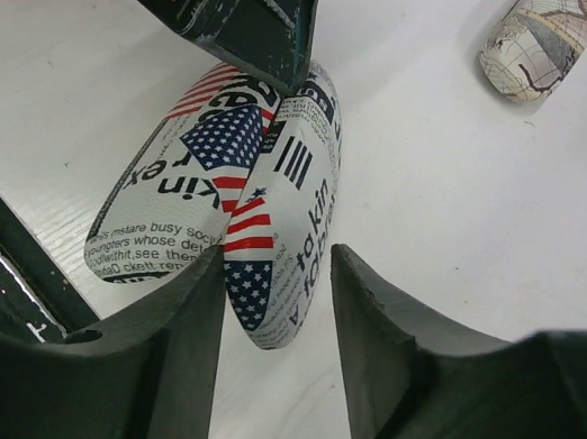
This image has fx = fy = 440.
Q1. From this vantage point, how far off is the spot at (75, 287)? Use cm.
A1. Roughly 20.7 centimetres.

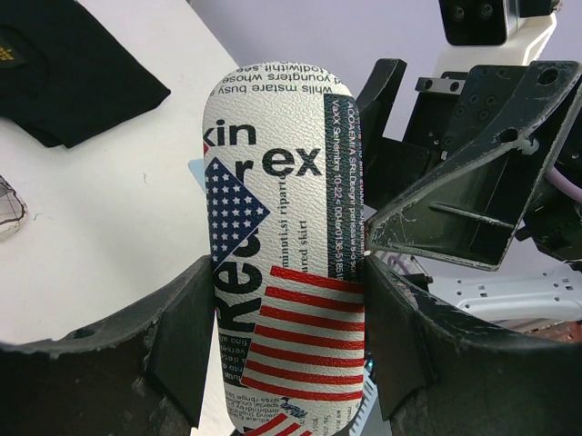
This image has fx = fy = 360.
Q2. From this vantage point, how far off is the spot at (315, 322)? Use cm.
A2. Roughly 13.2 centimetres.

